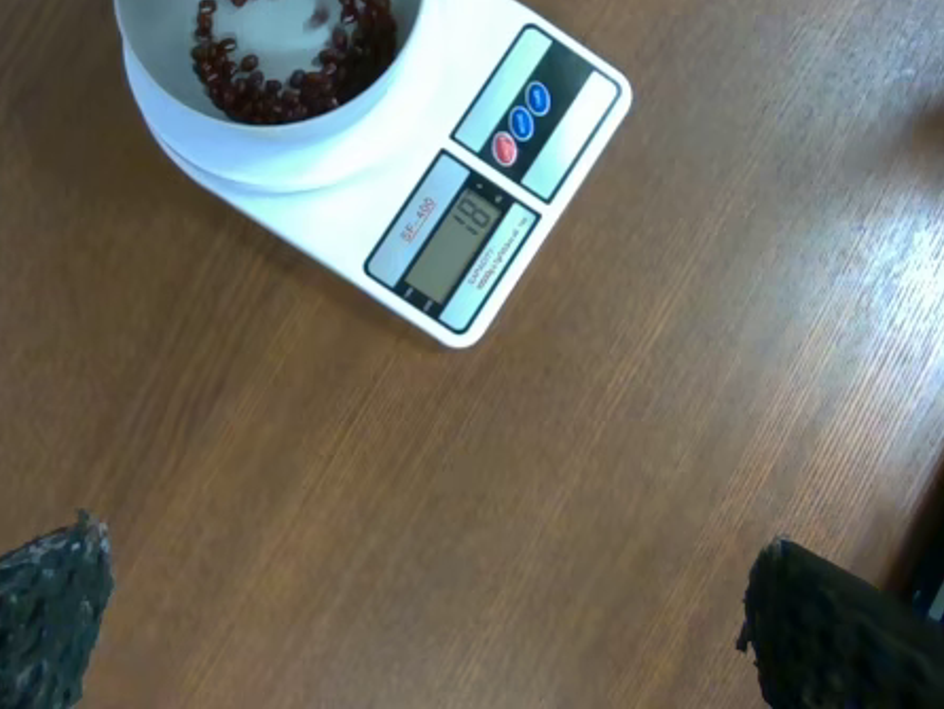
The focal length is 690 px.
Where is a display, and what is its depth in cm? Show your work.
Location: (460, 235)
Edges: (423, 291), (484, 199)
Apparent span = √((484 − 423)² + (291 − 199)²) = 110 px
True span ≈ 5.1 cm
Distance = focal length × true span ÷ apparent span = 690 × 5.1 ÷ 110 = 32.0 cm
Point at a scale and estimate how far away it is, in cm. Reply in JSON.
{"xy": [418, 200], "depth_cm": 31.4}
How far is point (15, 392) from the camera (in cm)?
33.0
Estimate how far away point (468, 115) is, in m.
0.318
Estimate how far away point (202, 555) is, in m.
0.320
